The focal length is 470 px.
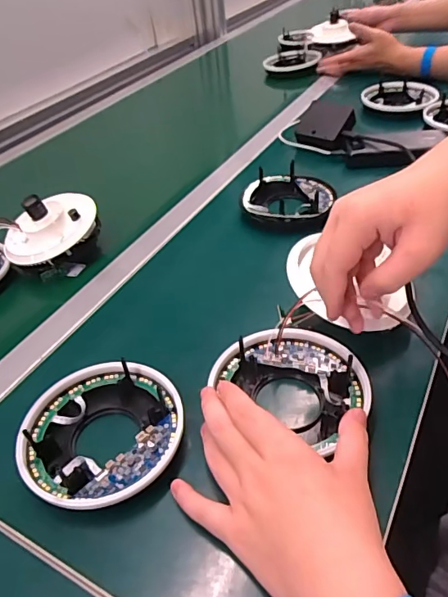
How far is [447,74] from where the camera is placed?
3.112 ft

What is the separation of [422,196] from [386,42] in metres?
0.784

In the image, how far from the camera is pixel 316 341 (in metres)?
0.438

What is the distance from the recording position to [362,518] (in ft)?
0.920

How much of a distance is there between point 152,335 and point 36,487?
0.194 metres

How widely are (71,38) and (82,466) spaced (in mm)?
1252

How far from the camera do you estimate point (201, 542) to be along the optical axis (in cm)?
33.7

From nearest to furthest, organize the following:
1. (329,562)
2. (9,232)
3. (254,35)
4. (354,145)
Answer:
(329,562)
(9,232)
(354,145)
(254,35)

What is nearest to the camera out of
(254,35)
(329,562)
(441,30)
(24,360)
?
(329,562)

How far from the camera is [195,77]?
4.361 ft

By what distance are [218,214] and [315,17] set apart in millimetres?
1398

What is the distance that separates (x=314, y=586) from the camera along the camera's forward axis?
0.258 meters

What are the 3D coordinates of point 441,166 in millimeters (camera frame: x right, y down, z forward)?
(161, -97, 352)

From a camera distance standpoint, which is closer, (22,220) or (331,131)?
(22,220)

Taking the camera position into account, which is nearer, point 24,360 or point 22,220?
point 24,360

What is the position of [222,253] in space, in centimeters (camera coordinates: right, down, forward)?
(-0.2, -5.7, 59.4)

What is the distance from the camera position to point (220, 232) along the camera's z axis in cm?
62.8

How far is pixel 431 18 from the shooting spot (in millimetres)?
1110

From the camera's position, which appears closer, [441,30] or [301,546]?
[301,546]

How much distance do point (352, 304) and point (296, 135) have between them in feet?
1.544

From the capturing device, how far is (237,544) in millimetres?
310

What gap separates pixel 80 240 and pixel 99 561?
364mm

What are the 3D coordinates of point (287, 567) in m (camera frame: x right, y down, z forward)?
(0.037, 0.157, 0.274)
